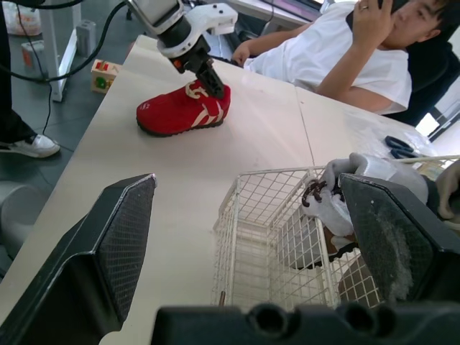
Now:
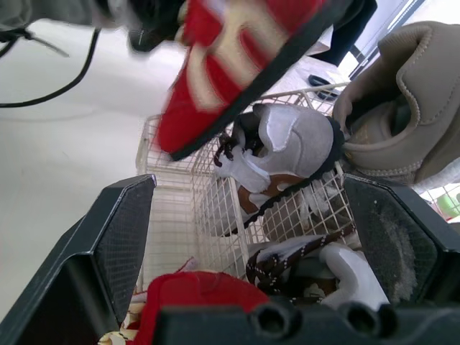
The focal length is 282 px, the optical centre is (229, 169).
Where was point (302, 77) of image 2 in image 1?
[379, 138]
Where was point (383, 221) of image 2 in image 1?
on the gripper
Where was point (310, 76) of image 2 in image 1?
[387, 137]
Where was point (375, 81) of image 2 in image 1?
out of view
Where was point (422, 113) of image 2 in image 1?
out of view
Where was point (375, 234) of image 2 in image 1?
on the gripper
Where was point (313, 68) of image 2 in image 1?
[390, 129]
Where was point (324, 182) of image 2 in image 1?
hidden
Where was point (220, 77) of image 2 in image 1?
moved
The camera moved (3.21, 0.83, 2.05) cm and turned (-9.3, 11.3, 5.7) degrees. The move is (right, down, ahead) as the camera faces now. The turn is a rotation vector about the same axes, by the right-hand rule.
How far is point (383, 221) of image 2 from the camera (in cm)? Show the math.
In image 1: it moves with the camera, so can't triangulate
Depth by eye ≈ 7.7 cm
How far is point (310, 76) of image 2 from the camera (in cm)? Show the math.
In image 1: (387, 137)
Lens distortion: small
With the camera's turn undone = (387, 137) rotated by (9.3, -11.3, -5.7) degrees = (319, 82)
Parallax in x = 319 - 310 = 9 px, too small to triangulate
Depth by eye ≈ 70.6 cm
